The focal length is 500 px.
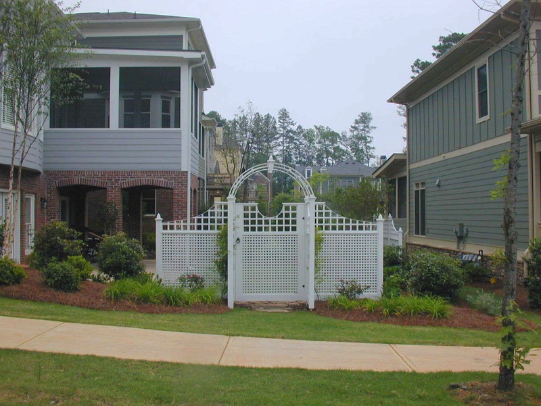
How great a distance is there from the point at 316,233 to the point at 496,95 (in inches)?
265

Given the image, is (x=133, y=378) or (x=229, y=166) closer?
(x=133, y=378)

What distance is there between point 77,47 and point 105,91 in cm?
568

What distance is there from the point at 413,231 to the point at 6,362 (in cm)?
1631

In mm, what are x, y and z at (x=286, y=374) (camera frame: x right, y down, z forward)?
(172, 1851, 5410)

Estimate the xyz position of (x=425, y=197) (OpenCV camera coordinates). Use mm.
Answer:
(5617, -209, 18219)

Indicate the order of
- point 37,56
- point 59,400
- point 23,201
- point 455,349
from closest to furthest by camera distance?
point 59,400
point 455,349
point 37,56
point 23,201

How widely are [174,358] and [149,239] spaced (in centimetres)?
1328

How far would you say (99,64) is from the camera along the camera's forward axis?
1541 cm

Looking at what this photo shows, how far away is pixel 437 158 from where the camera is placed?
17.1m

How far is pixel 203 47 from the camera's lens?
65.5ft

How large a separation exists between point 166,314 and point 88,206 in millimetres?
11431

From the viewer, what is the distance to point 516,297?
34.8ft

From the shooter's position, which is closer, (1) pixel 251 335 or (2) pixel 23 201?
(1) pixel 251 335

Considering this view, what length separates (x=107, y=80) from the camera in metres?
16.8

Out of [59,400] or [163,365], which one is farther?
[163,365]

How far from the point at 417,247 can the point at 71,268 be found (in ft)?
42.8

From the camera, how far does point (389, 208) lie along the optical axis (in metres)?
22.1

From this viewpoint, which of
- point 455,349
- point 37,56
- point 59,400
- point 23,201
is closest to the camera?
point 59,400

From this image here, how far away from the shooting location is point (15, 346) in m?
6.12

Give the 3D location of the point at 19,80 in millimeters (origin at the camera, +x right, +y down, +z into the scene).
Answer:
(-5093, -2495, 10188)

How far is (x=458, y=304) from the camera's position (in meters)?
10.2

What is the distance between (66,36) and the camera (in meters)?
11.0
